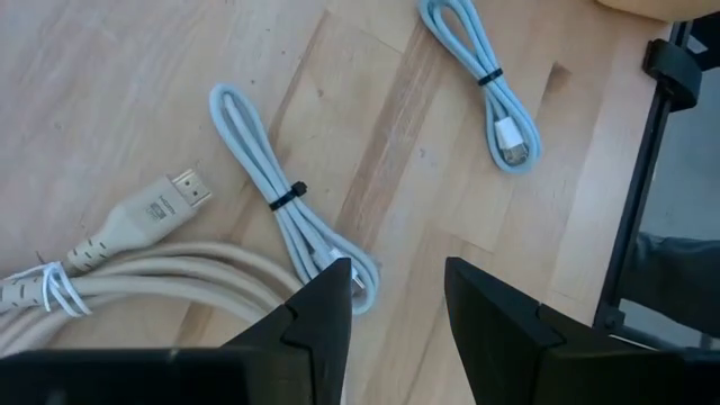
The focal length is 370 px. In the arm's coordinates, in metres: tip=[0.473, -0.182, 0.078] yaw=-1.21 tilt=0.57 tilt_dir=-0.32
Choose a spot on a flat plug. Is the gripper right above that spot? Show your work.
Flat plug: pixel (156, 207)
Going straight down, the gripper lands at: (326, 257)
Gap right in the image ≈ -0.073 m
Gap up in the image ≈ 0.021 m
Image right, in the arm's axes = (cos(yaw), sin(yaw)) = (cos(-1.21), sin(-1.21)) = (0.353, -0.936)
Image up, in the arm's axes = (-sin(yaw), cos(yaw)) = (0.936, 0.353)
Move = gap right × image right + gap up × image up = -0.073 × (0.353, -0.936) + 0.021 × (0.936, 0.353) = (-0.006, 0.076) m
Target = tip + move = (0.473, -0.182) + (-0.006, 0.076) = (0.467, -0.106) m
Distance to move = √((-0.006)² + 0.076²) = 0.076 m
Lined up (within 0.02 m)? 0.076 ≥ 0.02, so no
